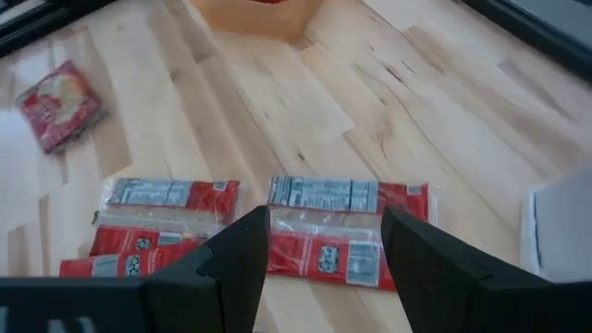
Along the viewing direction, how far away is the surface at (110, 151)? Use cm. Its depth is about 40.3 cm.
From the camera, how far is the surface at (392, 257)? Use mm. 98 mm from the camera.
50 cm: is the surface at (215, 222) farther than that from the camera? No
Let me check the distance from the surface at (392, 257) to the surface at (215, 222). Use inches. Somewhere around 8.4 in.
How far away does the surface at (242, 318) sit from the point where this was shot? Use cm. Close to 7.8 cm.
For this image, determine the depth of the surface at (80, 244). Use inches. About 13.6 in from the camera.
